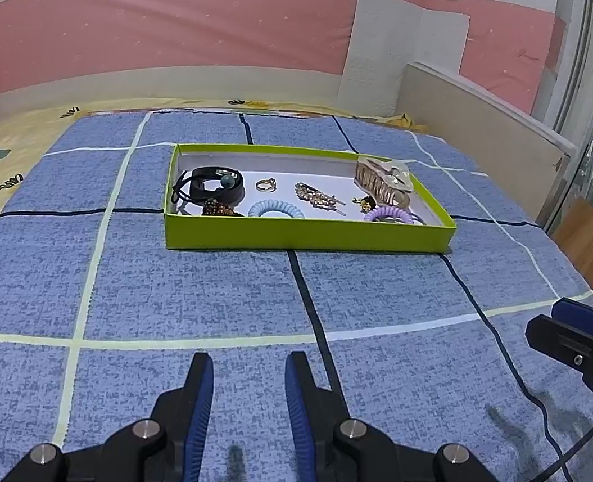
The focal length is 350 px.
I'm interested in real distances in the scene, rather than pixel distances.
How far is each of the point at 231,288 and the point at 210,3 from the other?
54.45 inches

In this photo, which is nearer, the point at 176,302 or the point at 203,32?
the point at 176,302

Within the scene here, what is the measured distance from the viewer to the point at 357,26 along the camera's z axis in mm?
1319

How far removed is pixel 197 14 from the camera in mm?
1161

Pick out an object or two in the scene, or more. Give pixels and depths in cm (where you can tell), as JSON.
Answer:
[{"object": "beige board", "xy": [477, 134], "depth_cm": 108.9}, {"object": "light blue coil tie", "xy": [277, 206]}, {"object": "bed", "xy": [195, 292], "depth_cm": 23.6}, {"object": "gold brooch", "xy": [316, 194], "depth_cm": 36.9}, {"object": "black hair tie", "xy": [209, 184]}, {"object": "purple coil tie", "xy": [389, 214]}]

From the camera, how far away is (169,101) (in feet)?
4.40

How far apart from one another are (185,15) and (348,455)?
1528mm

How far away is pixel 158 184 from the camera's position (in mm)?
348

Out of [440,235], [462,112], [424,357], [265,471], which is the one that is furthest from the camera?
[462,112]

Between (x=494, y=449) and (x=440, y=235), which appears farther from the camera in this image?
(x=440, y=235)

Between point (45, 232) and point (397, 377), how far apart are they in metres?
0.31

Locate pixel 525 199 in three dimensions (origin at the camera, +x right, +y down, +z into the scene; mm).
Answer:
(717, -144, 898)

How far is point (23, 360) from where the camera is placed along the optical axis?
0.16 metres

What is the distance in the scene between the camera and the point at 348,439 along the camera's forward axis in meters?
0.07

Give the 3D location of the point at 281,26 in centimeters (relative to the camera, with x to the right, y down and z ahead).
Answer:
(-2.9, -91.8, 127.2)

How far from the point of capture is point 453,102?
119.0 centimetres

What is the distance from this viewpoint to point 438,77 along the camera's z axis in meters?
1.25

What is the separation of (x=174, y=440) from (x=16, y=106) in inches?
70.00
